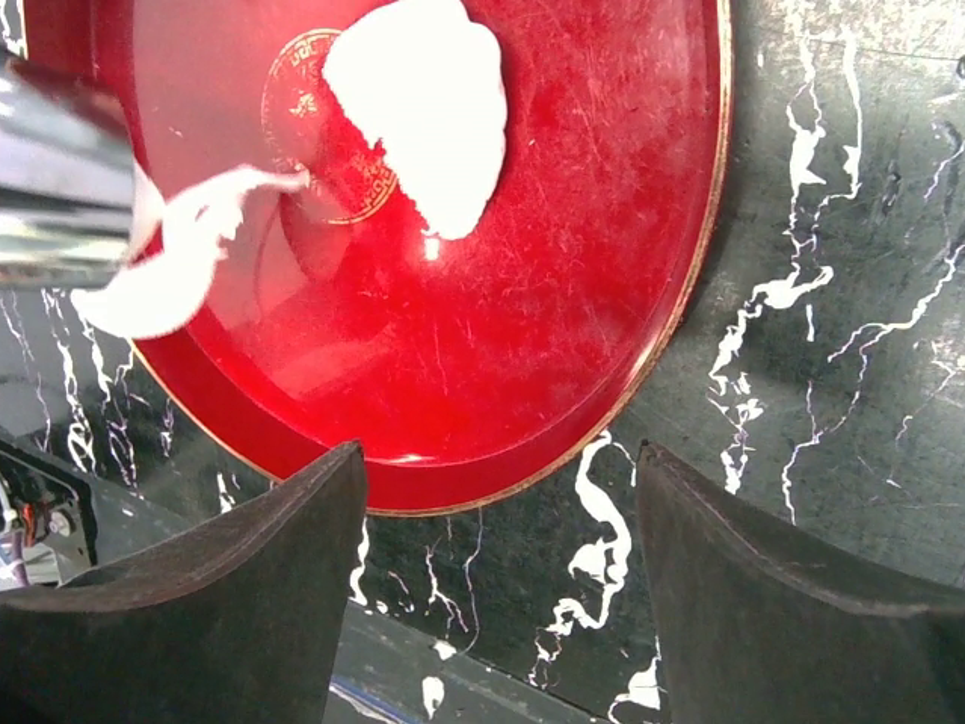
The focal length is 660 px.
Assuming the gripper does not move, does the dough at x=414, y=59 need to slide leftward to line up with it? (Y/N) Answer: N
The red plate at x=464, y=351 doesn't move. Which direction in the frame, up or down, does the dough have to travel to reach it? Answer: Down
